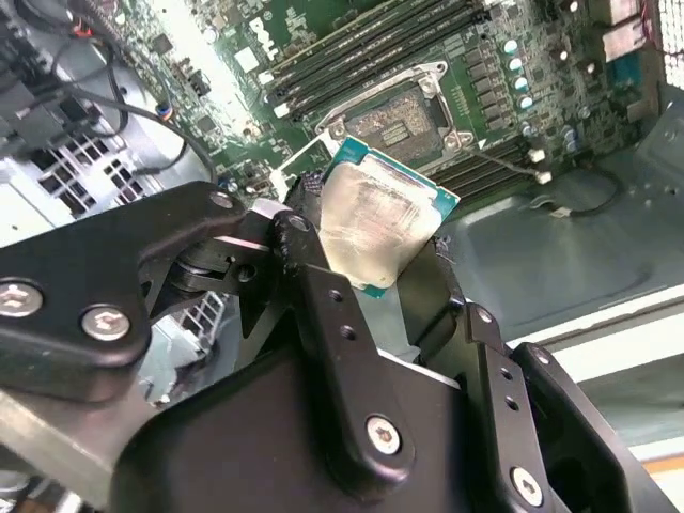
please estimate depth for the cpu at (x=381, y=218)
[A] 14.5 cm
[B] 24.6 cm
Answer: A
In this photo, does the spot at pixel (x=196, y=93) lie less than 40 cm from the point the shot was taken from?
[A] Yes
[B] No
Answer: A
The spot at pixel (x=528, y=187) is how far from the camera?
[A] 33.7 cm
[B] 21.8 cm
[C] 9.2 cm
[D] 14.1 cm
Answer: A
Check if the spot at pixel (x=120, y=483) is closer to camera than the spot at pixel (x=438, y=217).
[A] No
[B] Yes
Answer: B
